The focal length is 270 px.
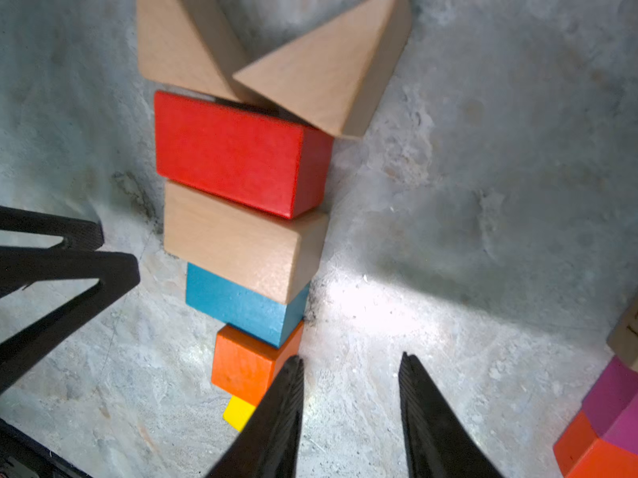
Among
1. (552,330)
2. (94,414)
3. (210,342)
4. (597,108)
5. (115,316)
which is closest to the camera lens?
(597,108)

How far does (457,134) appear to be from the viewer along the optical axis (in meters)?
0.094

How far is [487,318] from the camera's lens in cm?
10.6

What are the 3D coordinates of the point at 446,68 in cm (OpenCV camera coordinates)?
(4.6, -5.7, 9.1)

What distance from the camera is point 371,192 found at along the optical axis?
0.364ft

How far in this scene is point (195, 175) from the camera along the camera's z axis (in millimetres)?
105

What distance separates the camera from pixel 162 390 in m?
0.192

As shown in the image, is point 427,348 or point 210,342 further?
point 210,342

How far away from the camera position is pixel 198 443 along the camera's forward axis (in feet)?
0.634

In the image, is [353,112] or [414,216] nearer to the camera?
[353,112]

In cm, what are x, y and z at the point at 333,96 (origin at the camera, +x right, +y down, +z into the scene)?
(0.5, -4.0, 8.0)

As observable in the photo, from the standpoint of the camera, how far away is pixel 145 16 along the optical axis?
3.68 inches

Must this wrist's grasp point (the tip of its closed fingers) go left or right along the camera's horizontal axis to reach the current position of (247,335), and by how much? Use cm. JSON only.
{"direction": "left", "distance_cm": 4.2}

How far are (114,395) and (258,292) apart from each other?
182 mm

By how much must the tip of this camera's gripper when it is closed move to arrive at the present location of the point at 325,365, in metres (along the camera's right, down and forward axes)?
(-0.007, 0.012, 0.046)

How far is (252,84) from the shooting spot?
8.8 centimetres

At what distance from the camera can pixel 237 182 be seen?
9.9 cm

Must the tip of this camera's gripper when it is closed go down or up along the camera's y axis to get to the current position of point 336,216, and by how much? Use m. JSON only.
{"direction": "up", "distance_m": 0.059}

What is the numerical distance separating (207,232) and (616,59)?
0.486ft

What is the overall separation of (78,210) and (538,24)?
238 millimetres

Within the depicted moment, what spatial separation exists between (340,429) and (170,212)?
0.436 feet

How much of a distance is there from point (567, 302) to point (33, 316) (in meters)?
0.330

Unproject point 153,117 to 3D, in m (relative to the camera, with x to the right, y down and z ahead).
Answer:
(-0.080, -0.056, 0.141)

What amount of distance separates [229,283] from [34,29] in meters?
0.163

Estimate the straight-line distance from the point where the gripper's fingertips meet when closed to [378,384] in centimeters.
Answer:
4.5

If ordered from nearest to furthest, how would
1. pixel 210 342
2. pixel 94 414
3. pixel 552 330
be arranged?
pixel 552 330
pixel 210 342
pixel 94 414

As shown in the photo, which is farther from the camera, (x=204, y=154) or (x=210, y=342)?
(x=210, y=342)
